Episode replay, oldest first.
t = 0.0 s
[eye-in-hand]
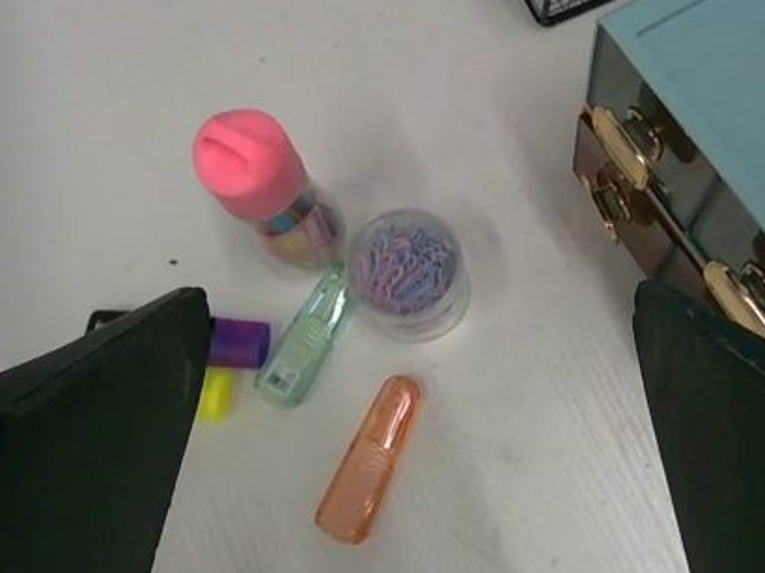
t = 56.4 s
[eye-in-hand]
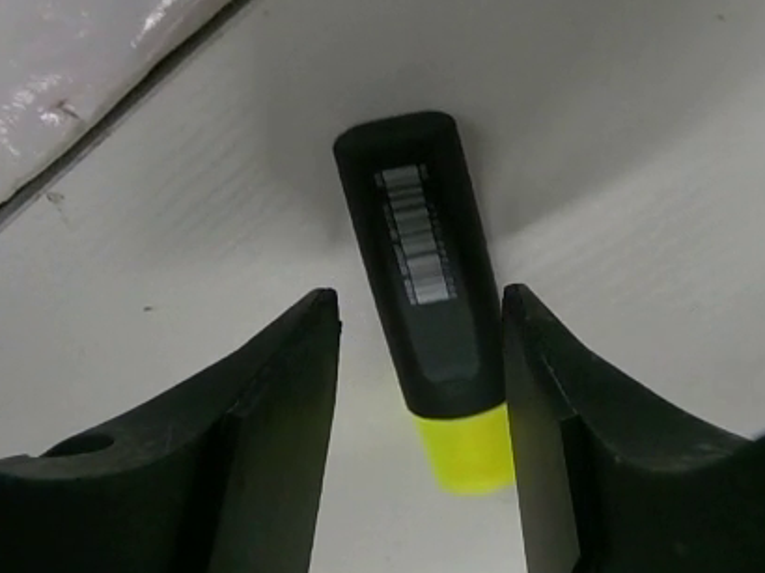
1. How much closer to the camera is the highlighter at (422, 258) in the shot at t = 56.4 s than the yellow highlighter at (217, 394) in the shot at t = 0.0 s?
24.1 centimeters
